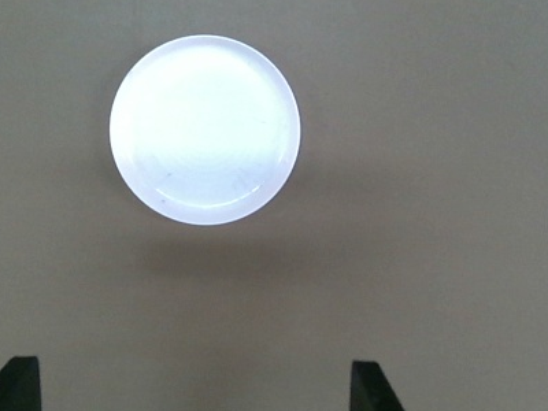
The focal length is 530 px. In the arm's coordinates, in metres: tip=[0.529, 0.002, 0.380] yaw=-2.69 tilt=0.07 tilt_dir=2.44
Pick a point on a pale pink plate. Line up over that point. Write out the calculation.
Pale pink plate: pixel (203, 128)
Spot straight below the gripper: (210, 175)
Gap right in the image ≈ -0.005 m
Gap up in the image ≈ 0.047 m
Image right, in the arm's axes = (cos(yaw), sin(yaw)) = (cos(-2.69), sin(-2.69)) = (-0.900, -0.436)
Image up, in the arm's axes = (-sin(yaw), cos(yaw)) = (0.436, -0.900)
Move = gap right · image right + gap up · image up = -0.005 · (-0.900, -0.436) + 0.047 · (0.436, -0.900) = (0.025, -0.040) m
Goal = tip + move = (0.529, 0.002) + (0.025, -0.040) = (0.554, -0.038) m
Length of the move = √(0.025² + (-0.040)²) = 0.047 m
Lined up before the move (within 0.02 m)? 0.047 ≥ 0.02, so no
